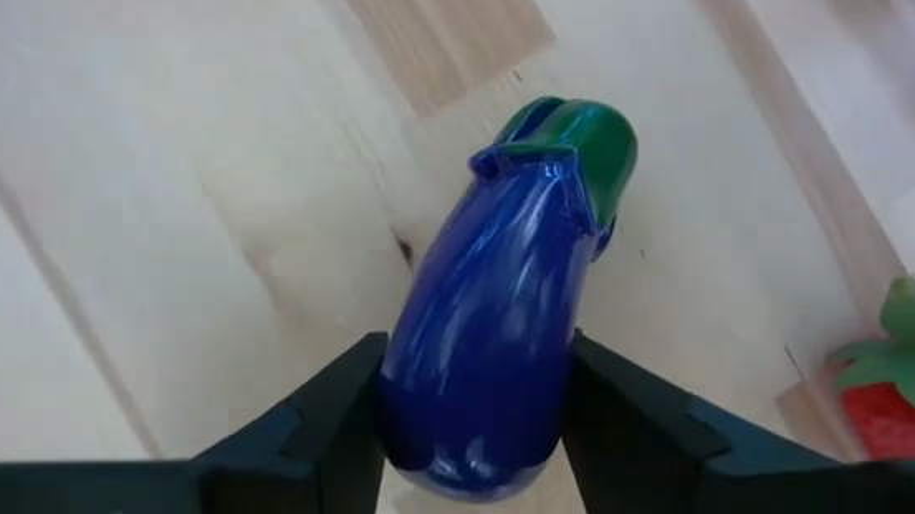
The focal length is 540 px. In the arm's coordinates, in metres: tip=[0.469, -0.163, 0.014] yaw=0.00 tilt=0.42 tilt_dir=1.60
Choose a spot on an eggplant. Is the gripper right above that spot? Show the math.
Eggplant: at (495, 339)
Spot straight below the gripper: (468, 355)
Offset right in the image ≈ 0.002 m
Offset up in the image ≈ 0.006 m
Image right, in the arm's axes = (cos(yaw), sin(yaw)) = (cos(0.00), sin(0.00)) = (1.000, 0.000)
Image up, in the arm's axes = (-sin(yaw), cos(yaw)) = (0.000, 1.000)
Move = offset right × image right + offset up × image up = 0.002 × (1.000, 0.000) + 0.006 × (0.000, 1.000) = (0.002, 0.006) m
Goal = tip + move = (0.469, -0.163) + (0.002, 0.006) = (0.471, -0.157) m
Distance to move = √(0.002² + 0.006²) = 0.006 m
Lined up (within 0.02 m)? 0.006 < 0.02, so yes
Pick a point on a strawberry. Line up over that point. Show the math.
Strawberry: at (891, 392)
Spot straight below the gripper: (468, 355)
Offset right in the image ≈ 0.090 m
Offset up in the image ≈ -0.008 m
Image right, in the arm's axes = (cos(yaw), sin(yaw)) = (cos(0.00), sin(0.00)) = (1.000, 0.000)
Image up, in the arm's axes = (-sin(yaw), cos(yaw)) = (0.000, 1.000)
Move = offset right × image right + offset up × image up = 0.090 × (1.000, 0.000) + (-0.008) × (0.000, 1.000) = (0.090, -0.008) m
Goal = tip + move = (0.469, -0.163) + (0.090, -0.008) = (0.559, -0.171) m
Distance to move = √(0.090² + (-0.008)²) = 0.090 m
Lined up before moving (within 0.02 m)? 0.090 ≥ 0.02, so no
